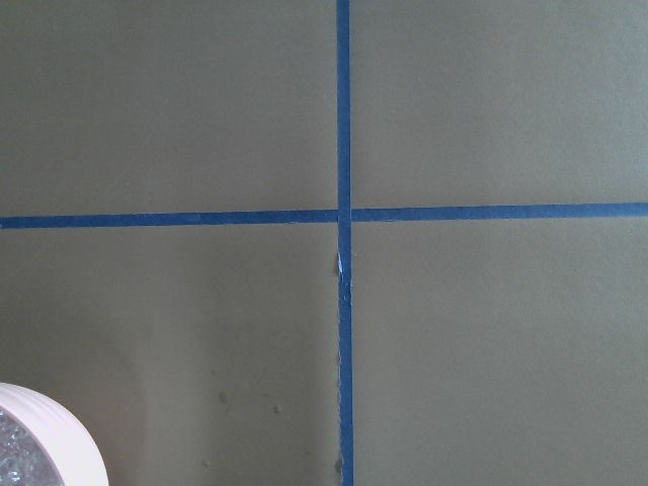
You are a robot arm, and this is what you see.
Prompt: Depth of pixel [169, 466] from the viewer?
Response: 0.369 m

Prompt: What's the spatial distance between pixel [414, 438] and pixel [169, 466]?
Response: 0.193 m

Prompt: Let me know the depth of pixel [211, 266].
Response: 0.375 m

